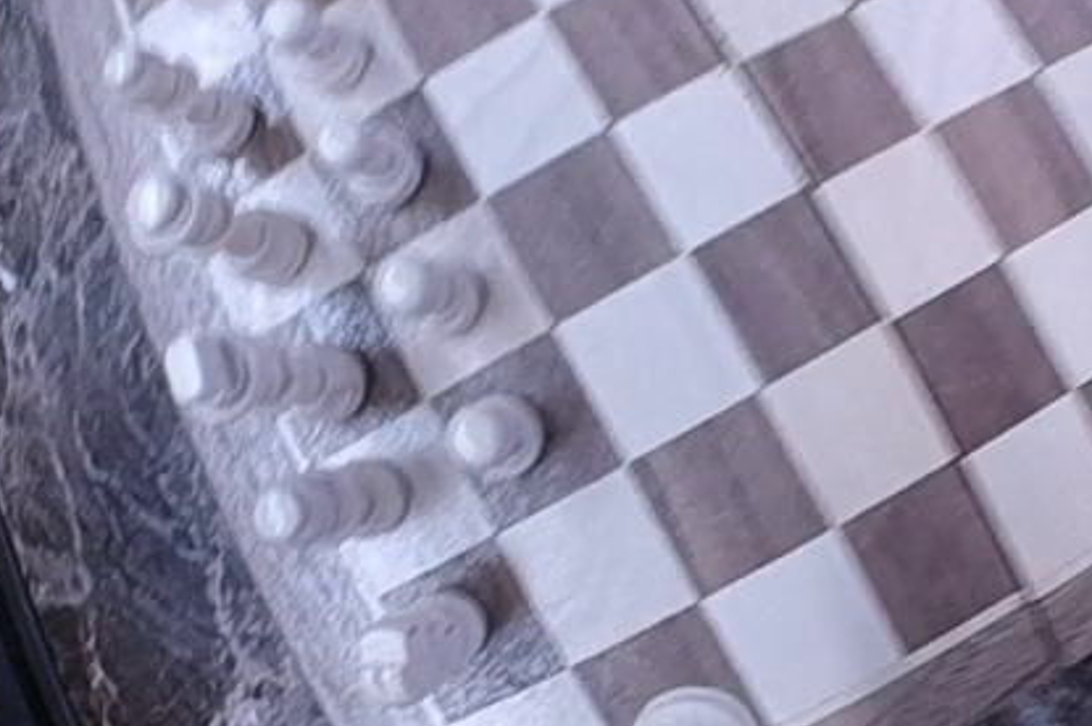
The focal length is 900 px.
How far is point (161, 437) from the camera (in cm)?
20.9
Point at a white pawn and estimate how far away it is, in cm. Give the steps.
Position in the image: (498, 435)
Edge pixels: (459, 458), (539, 418)
Apparent size = √((539 − 459)² + (458 − 418)²) = 89 px
True size ≈ 1.7 cm
Distance = focal length × true size ÷ apparent size = 900 × 1.7 ÷ 89 = 17.2 cm
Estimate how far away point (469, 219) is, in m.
0.181
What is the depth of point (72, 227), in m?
0.214
